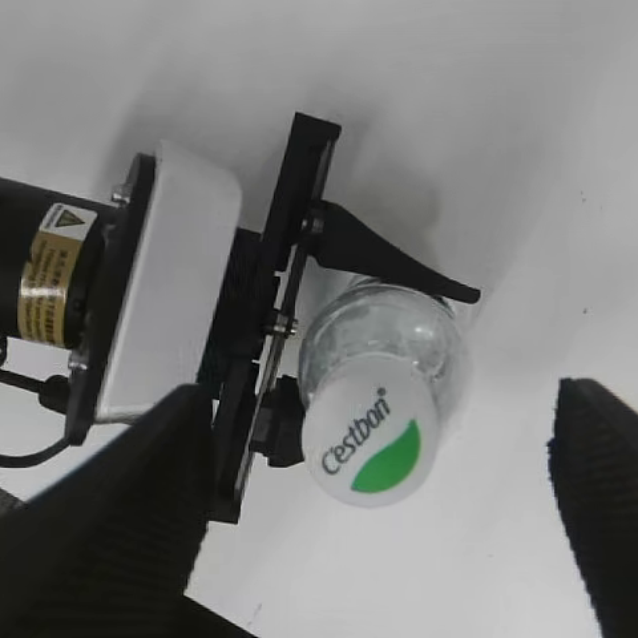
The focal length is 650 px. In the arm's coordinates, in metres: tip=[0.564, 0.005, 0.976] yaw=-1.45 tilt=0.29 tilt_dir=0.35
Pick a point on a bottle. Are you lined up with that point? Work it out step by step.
Bottle: at (382, 366)
Going straight down, the gripper lands at: (392, 389)
Error right in the image: about -0.002 m
Error up in the image: about 0.004 m
Image right, in the arm's axes = (cos(yaw), sin(yaw)) = (cos(-1.45), sin(-1.45)) = (0.121, -0.993)
Image up, in the arm's axes = (-sin(yaw), cos(yaw)) = (0.993, 0.121)
Move = error right * image right + error up * image up = -0.002 * (0.121, -0.993) + 0.004 * (0.993, 0.121) = (0.004, 0.002) m
Target = tip + move = (0.564, 0.005) + (0.004, 0.002) = (0.568, 0.007) m
Distance to move = sqrt(0.004^2 + 0.002^2) = 0.004 m
Lined up (within 0.02 m)? 0.004 < 0.02, so yes
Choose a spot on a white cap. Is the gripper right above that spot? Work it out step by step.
White cap: at (370, 439)
Going straight down, the gripper lands at: (392, 389)
Error right in the image: about -0.005 m
Error up in the image: about -0.010 m
Image right, in the arm's axes = (cos(yaw), sin(yaw)) = (cos(-1.45), sin(-1.45)) = (0.121, -0.993)
Image up, in the arm's axes = (-sin(yaw), cos(yaw)) = (0.993, 0.121)
Move = error right * image right + error up * image up = -0.005 * (0.121, -0.993) + (-0.010) * (0.993, 0.121) = (-0.011, 0.004) m
Target = tip + move = (0.564, 0.005) + (-0.011, 0.004) = (0.553, 0.009) m
Distance to move = sqrt((-0.011)^2 + 0.004^2) = 0.012 m
Lined up (within 0.02 m)? 0.012 < 0.02, so yes
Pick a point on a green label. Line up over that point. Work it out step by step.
Green label: at (391, 465)
Going straight down, the gripper lands at: (392, 389)
Error right in the image: about 0.000 m
Error up in the image: about -0.017 m
Image right, in the arm's axes = (cos(yaw), sin(yaw)) = (cos(-1.45), sin(-1.45)) = (0.121, -0.993)
Image up, in the arm's axes = (-sin(yaw), cos(yaw)) = (0.993, 0.121)
Move = error right * image right + error up * image up = 0.000 * (0.121, -0.993) + (-0.017) * (0.993, 0.121) = (-0.017, -0.002) m
Target = tip + move = (0.564, 0.005) + (-0.017, -0.002) = (0.547, 0.003) m
Distance to move = sqrt((-0.017)^2 + (-0.002)^2) = 0.017 m
Lined up before the move (within 0.02 m)? 0.017 < 0.02, so yes
